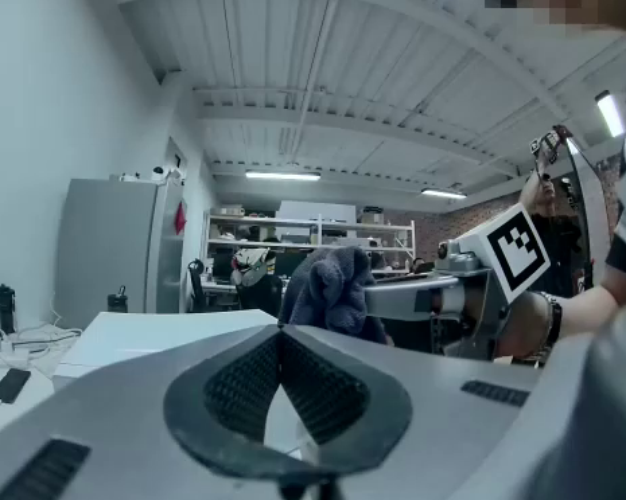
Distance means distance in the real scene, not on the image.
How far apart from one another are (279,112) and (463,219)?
447.7 cm

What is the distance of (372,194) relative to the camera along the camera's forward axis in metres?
4.209

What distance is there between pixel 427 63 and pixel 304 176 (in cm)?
214.5

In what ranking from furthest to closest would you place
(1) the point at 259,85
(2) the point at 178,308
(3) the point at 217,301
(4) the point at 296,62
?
(3) the point at 217,301, (1) the point at 259,85, (4) the point at 296,62, (2) the point at 178,308

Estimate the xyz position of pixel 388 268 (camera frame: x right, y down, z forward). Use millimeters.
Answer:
(1440, 358, 3880)

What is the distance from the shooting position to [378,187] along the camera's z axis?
4.049 metres

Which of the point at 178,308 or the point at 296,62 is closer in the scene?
the point at 178,308

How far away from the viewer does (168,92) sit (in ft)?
3.948

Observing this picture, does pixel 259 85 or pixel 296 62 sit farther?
pixel 259 85

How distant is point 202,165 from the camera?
2746 millimetres

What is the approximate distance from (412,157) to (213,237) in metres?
3.668

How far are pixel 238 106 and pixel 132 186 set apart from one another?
183.5 cm

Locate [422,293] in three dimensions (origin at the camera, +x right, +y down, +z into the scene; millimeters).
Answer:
(95, 39, 172)

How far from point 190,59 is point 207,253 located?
284.6 cm

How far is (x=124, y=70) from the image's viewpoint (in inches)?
27.23

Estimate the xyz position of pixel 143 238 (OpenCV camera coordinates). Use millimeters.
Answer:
(-726, -33, 693)

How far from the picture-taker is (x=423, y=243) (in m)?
4.892

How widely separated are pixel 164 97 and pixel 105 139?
2.612ft

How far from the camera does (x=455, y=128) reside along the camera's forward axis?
7.366 feet

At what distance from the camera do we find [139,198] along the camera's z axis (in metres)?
0.683

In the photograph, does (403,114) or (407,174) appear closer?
(403,114)

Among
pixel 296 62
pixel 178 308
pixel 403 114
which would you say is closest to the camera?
pixel 178 308

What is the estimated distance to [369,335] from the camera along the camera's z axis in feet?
0.605
